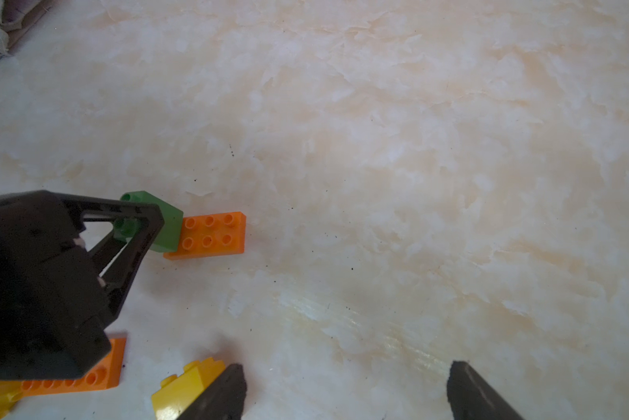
**Question:** Suppose the orange brick seen at 212,234 gets nudged to the left in the picture; would it end up more centred?
**Answer:** No.

**Question:** If you push the green lego brick seen at 125,225 sideways from its left side, as seen from the camera, does it move toward the gripper or away from the gripper?
**Answer:** Toward the gripper.

**Question:** In a horizontally flipped print of this photo, which half, left or right, should you tell a friend to check for the green lego brick seen at 125,225?
**Answer:** Right.

**Question:** To find the orange brick seen at 212,234 in a copy of this photo flipped top-to-bottom, should you look on the left or right?
**Answer:** Left.

